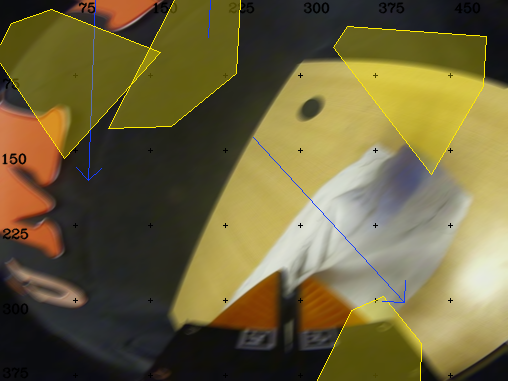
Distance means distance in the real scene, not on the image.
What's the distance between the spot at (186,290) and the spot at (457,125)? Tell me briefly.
Around 32.7 in.

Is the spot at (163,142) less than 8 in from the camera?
No.

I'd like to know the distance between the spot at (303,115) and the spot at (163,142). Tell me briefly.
11.5 in or so.

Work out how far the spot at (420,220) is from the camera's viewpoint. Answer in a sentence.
It's 6.3 in away.

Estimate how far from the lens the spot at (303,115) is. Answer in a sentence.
I'd say 15.3 in.

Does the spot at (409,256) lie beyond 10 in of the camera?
No.

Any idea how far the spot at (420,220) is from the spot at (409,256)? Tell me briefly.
Straight line: 1.7 in.

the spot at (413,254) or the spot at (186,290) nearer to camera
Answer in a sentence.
The spot at (413,254) is nearer.

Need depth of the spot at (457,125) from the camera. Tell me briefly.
Maybe 6.0 in.

